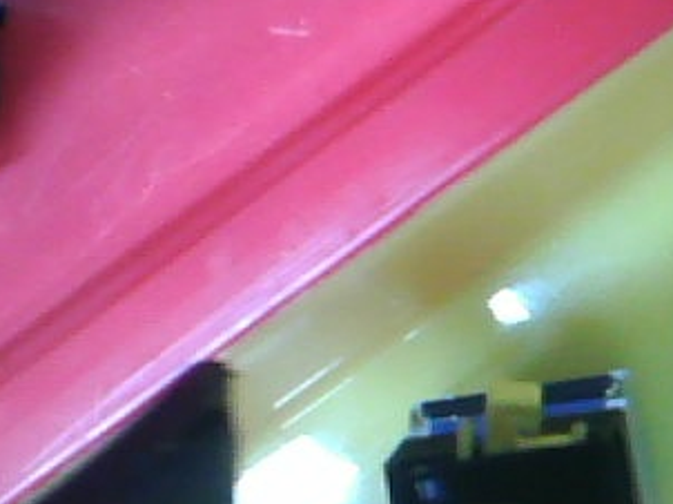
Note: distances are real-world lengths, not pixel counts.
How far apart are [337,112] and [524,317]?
4.3 centimetres

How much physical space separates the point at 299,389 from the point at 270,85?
78mm

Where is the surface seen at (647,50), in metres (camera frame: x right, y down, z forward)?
(0.038, -0.025, 0.131)

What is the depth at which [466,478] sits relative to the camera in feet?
0.432

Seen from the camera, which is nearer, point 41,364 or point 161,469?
point 161,469

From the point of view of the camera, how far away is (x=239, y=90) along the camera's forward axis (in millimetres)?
176

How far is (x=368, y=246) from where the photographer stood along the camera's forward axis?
0.464 feet

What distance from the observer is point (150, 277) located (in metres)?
0.150

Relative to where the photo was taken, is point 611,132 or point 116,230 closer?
point 611,132

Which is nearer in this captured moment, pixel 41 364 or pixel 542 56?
pixel 542 56

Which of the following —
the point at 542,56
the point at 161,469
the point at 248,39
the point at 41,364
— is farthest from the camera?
the point at 248,39

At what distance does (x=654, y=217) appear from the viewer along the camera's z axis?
161mm

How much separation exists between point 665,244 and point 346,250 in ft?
0.169

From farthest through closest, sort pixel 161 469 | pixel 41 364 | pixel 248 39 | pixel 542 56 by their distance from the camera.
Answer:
pixel 248 39 → pixel 41 364 → pixel 542 56 → pixel 161 469

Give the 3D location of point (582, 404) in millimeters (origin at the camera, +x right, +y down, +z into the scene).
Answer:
(31, 19, 138)

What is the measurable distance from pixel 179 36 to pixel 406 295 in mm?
56

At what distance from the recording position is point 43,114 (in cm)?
18.5

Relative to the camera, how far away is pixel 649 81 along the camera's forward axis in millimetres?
151

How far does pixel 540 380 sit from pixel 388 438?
25 mm

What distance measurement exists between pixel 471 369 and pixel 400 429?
0.047ft

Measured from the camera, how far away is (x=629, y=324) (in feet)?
0.534

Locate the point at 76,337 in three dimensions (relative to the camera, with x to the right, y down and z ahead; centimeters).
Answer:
(-3.4, 1.1, 15.3)

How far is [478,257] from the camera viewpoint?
0.543 feet
